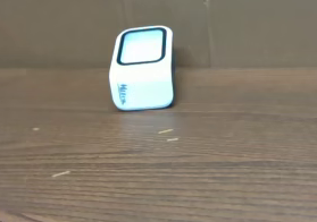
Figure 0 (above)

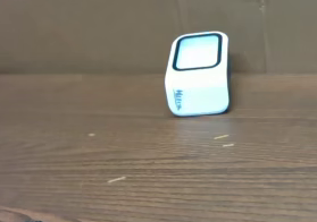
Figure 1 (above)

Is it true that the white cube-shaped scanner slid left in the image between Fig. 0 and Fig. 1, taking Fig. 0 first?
no
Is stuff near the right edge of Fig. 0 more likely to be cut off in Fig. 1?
yes
